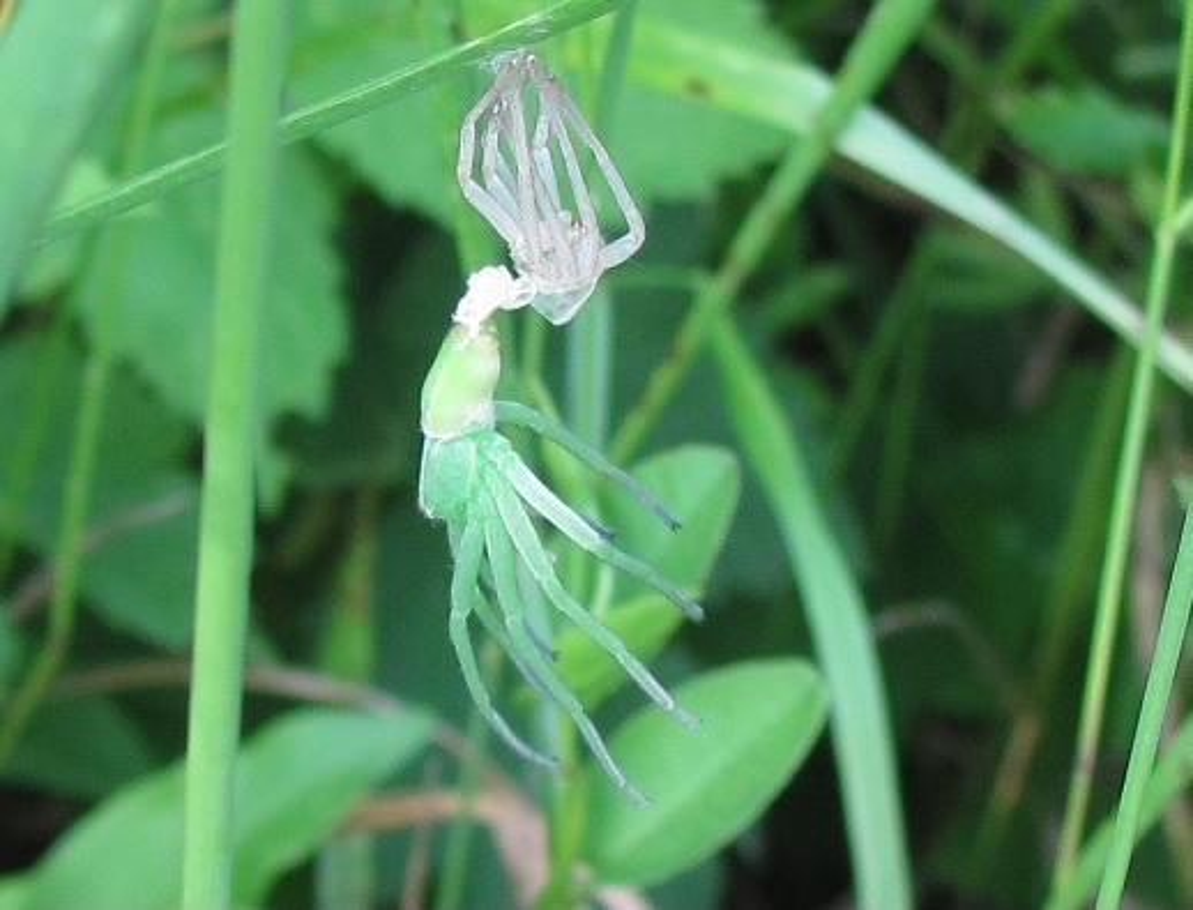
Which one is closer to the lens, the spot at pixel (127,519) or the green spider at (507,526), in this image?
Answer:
The nearer one is the green spider at (507,526).
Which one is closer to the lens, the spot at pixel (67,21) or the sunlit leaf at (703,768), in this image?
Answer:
The nearer one is the spot at pixel (67,21).
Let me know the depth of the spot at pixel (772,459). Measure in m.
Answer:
0.175 m, roughly.
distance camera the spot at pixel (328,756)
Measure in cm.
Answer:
It's roughly 17.5 cm from the lens.
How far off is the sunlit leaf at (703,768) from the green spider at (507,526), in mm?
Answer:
I get 27 mm.
